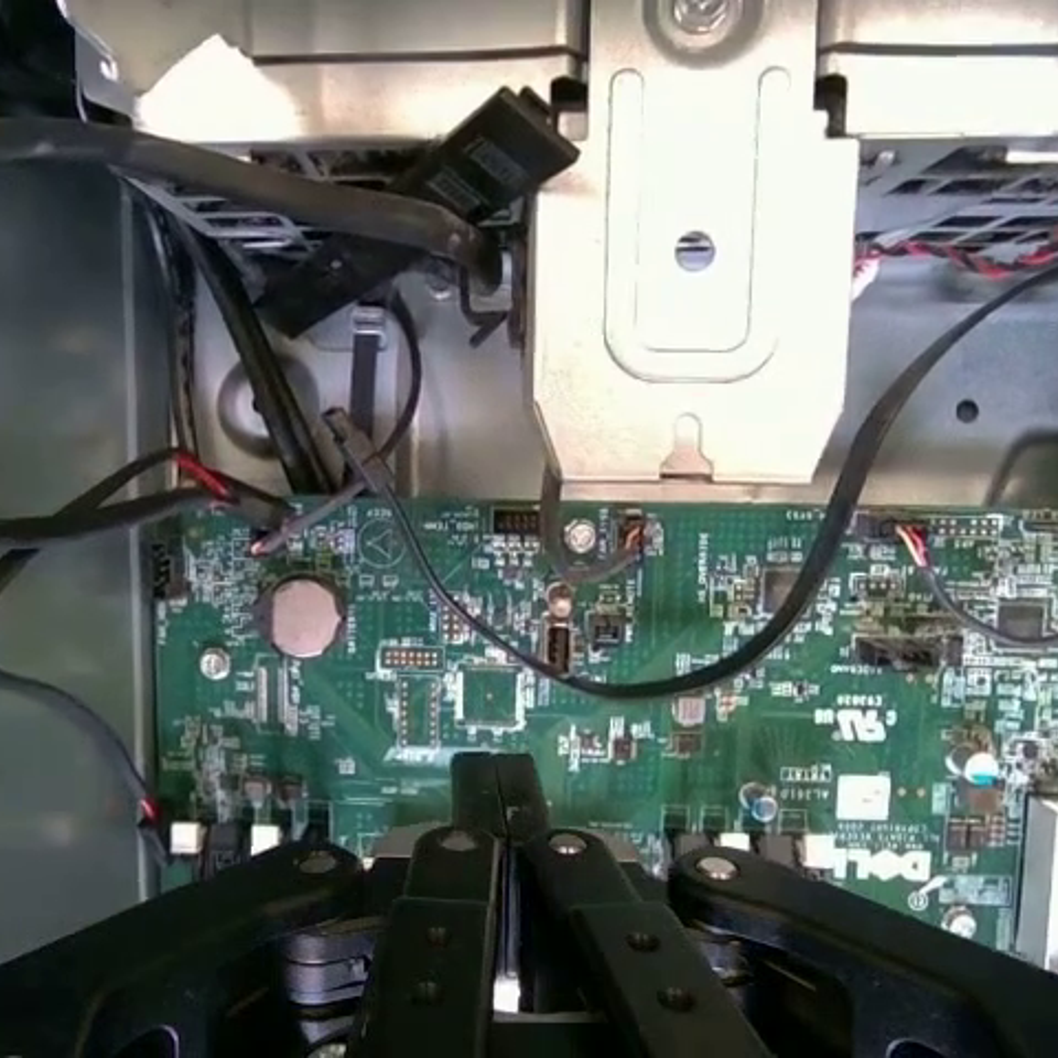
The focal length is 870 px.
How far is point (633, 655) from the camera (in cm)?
22.1
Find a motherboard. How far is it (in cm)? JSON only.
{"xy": [653, 761], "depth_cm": 22.4}
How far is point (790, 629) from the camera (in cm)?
20.5
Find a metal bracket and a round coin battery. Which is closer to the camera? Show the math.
Metal bracket: at (693, 265), depth ≈ 13.3 cm
Round coin battery: at (303, 616), depth ≈ 22.1 cm
Comparison: 13.3 < 22.1
Closer to the camera: metal bracket
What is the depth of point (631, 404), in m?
0.14
